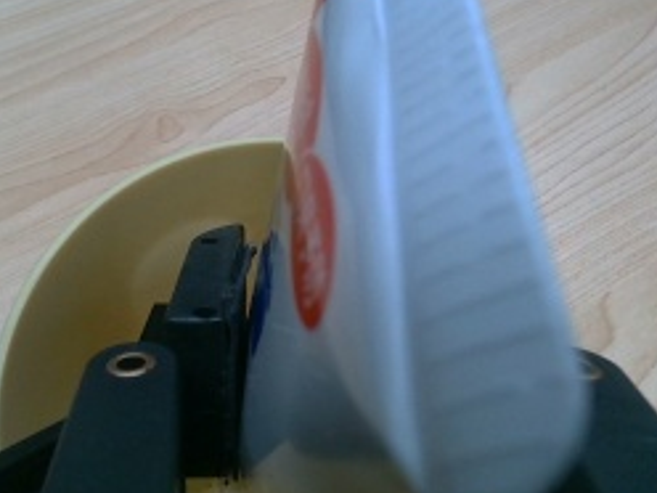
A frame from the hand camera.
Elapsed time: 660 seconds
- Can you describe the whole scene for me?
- A black gripper is holding a white package with red and blue markings close to the camera. Behind it is a round, pale yellow container on a surface with a light wood grain.
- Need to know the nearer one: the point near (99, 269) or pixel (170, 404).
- Going with pixel (170, 404).
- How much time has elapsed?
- The elapsed time is 660 seconds.
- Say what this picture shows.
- A close-up of a black gripper holding a white package with red markings beside a yellow round container on a wood-grain surface.
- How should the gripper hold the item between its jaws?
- Hold it gently but steadily so the packaging isn't crushed and doesn't slip.
